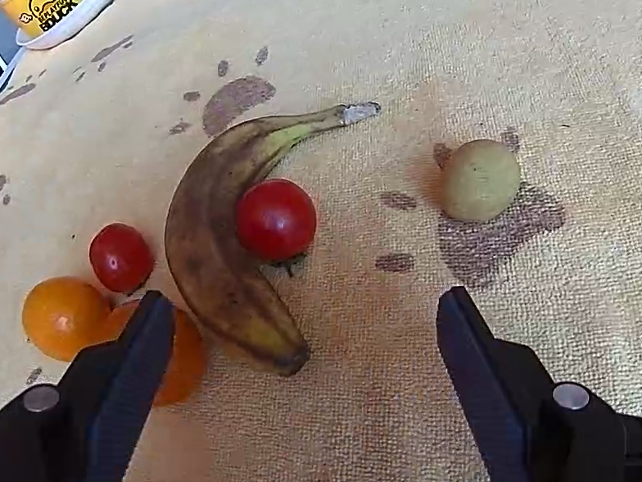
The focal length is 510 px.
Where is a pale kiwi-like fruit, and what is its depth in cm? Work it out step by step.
Pixel: (480, 178)
Endpoints: (481, 139), (481, 222)
Size in pixels = 222 - 139 = 83 px
Physical size ≈ 2.6 cm
Depth = focal length · physical size / size in pixels = 510 · 2.6 / 83 = 16.0 cm
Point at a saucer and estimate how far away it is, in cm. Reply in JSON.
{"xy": [98, 2], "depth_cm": 46.6}
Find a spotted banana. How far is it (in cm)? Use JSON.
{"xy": [228, 234], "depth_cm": 18.1}
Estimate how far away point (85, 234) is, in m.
0.255
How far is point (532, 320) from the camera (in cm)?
13.4
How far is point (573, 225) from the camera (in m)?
0.146
